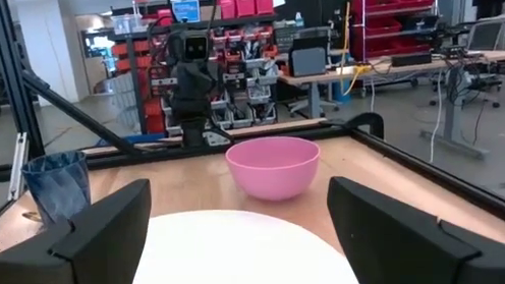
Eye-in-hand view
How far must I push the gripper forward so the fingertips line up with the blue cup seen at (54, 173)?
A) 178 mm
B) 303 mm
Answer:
B) 303 mm
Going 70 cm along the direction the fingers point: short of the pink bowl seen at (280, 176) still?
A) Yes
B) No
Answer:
B) No
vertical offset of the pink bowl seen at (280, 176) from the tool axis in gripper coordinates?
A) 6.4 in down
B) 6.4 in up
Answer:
A) 6.4 in down
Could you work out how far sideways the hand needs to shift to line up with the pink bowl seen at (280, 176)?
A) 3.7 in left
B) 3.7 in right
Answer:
B) 3.7 in right
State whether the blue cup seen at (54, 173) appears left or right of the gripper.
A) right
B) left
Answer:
B) left
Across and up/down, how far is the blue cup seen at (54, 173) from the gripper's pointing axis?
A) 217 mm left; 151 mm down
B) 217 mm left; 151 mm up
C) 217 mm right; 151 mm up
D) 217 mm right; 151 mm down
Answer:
A) 217 mm left; 151 mm down
